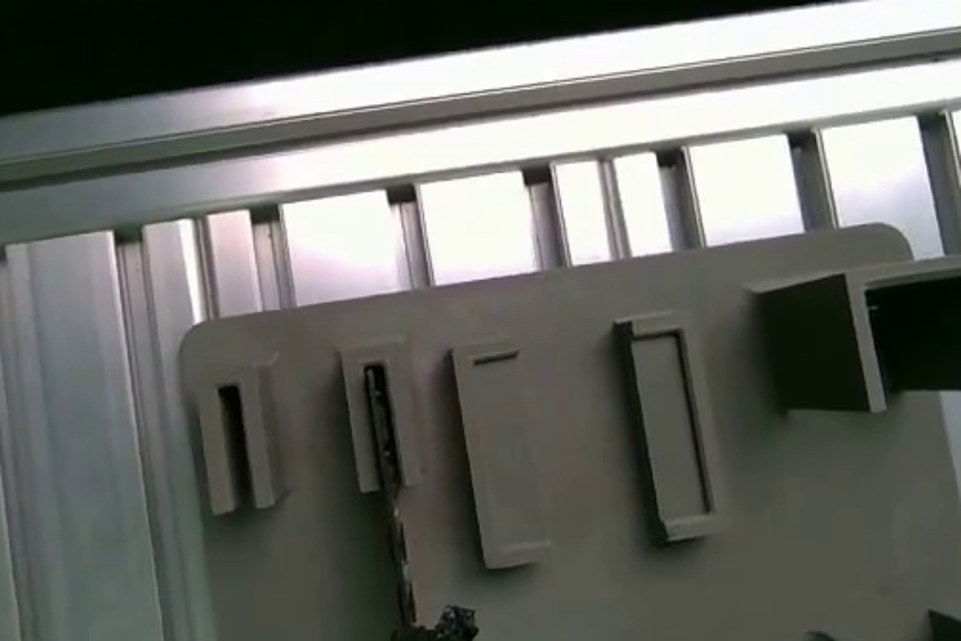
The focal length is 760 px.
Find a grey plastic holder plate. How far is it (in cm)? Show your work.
Pixel: (651, 533)
Endpoints: (214, 593), (957, 487)
Size in pixels = sqrt((957 - 214)**2 + (593 - 487)**2) = 751 px
Actual size ~ 20.8 cm
Depth = focal length * actual size / size in pixels = 760 * 20.8 / 751 = 21.0 cm
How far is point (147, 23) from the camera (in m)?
0.945
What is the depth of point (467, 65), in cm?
21.9
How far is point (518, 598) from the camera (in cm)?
20.5
